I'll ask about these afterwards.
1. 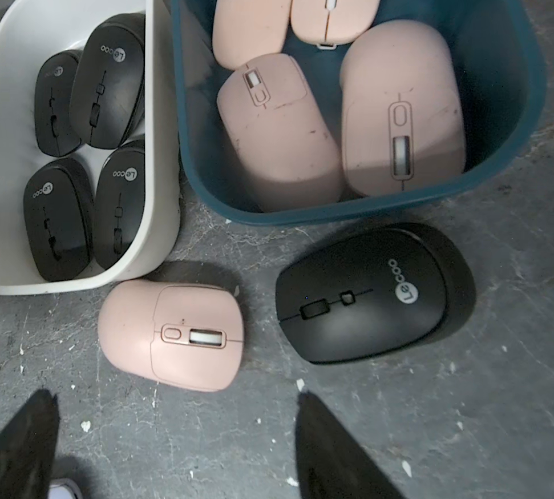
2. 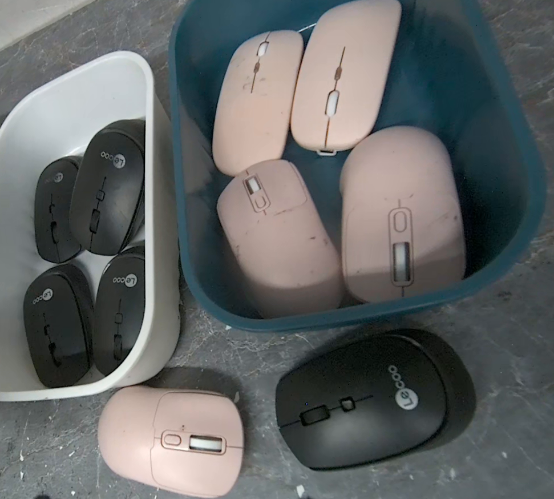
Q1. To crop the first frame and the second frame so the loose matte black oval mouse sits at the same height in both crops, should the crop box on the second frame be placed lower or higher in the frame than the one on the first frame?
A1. lower

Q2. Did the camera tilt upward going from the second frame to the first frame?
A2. no

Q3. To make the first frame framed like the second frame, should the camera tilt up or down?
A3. up

